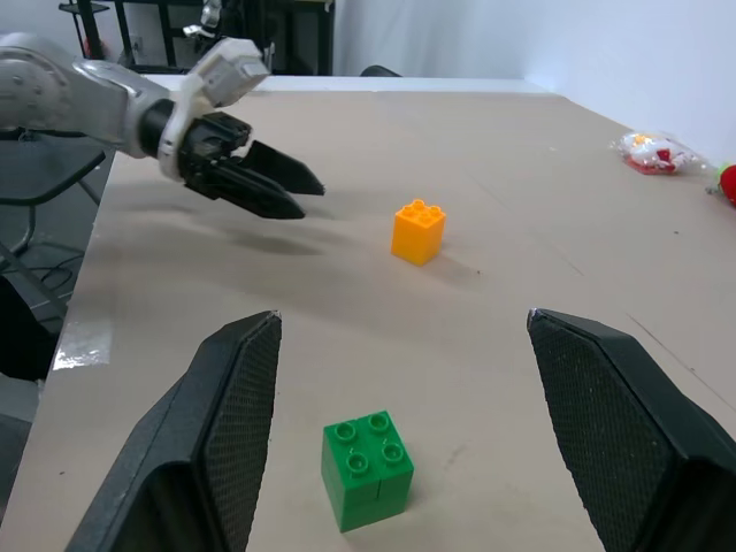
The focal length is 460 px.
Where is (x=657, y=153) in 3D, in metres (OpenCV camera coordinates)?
(0.384, -0.159, 0.582)

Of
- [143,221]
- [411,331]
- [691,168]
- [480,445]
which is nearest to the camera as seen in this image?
[480,445]

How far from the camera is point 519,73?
0.973 meters

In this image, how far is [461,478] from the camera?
0.698 feet

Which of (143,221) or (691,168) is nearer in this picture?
(143,221)

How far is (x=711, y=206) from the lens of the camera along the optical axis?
0.516m

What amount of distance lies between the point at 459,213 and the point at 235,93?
0.228m

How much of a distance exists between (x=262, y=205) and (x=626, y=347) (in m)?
0.295

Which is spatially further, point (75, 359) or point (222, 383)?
point (75, 359)

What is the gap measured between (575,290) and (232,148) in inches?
11.23

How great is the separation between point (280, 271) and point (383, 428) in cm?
17.5

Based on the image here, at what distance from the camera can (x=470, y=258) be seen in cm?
37.4

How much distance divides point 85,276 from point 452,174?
1.248 ft

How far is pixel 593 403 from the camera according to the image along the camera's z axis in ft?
0.247

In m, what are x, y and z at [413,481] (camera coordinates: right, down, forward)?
(0.024, 0.097, 0.212)

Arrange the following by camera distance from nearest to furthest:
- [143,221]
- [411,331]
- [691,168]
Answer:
[411,331], [143,221], [691,168]

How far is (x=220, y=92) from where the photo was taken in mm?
338

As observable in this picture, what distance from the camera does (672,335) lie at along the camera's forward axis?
31.5 cm

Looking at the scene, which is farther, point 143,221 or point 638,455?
point 143,221

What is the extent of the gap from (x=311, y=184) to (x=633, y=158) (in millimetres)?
462

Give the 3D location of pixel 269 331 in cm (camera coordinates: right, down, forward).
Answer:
(-1.9, 1.2, 9.5)

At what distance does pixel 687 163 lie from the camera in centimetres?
59.0

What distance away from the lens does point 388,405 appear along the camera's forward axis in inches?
9.60
